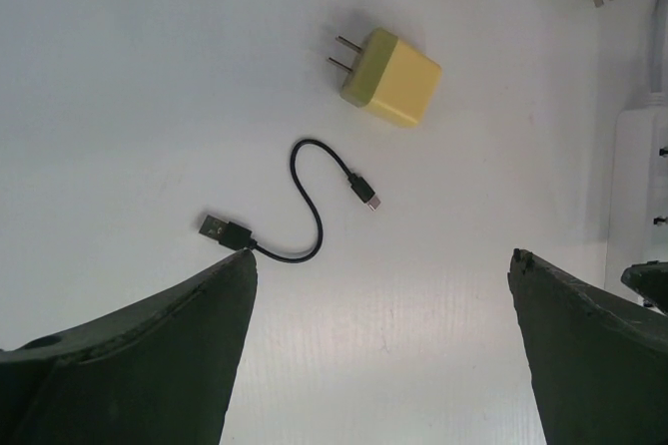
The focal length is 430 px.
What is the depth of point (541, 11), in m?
0.287
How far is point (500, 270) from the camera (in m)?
0.305
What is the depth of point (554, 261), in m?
0.320
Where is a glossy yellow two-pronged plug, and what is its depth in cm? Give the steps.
Pixel: (394, 76)
Endpoints: (363, 109), (399, 39)
Apparent size = sqrt((399 - 363)^2 + (109 - 39)^2) = 79 px
True size: about 4.2 cm
Depth = focal length * true size / apparent size = 430 * 4.2 / 79 = 22.9 cm
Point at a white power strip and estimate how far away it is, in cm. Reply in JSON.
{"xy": [659, 131], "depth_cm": 29.5}
